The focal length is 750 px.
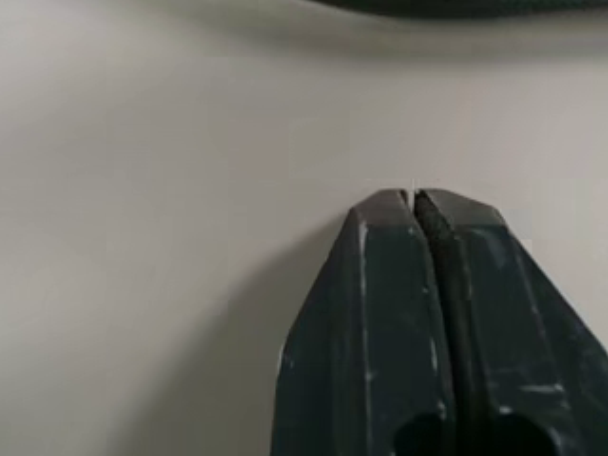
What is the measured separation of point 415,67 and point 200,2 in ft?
0.126

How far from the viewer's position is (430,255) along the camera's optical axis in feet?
0.247

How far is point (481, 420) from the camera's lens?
2.41 inches

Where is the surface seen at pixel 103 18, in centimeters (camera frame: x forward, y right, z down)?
(12.6, -3.4, -3.5)

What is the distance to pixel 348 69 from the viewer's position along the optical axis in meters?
0.117

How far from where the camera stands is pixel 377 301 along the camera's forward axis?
69 millimetres

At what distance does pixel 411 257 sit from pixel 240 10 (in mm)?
67

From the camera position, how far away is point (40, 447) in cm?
9.7

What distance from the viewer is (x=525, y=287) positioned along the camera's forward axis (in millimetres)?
71

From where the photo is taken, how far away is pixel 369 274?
0.072 meters

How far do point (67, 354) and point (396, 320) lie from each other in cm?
5.3

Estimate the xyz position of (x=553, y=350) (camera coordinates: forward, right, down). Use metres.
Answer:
(0.066, 0.022, 0.011)

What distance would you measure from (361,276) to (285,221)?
3.8 centimetres

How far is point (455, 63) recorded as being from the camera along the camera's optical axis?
0.380ft

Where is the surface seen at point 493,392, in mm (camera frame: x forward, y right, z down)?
(62, 15, 13)

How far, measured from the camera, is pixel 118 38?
12.4 centimetres
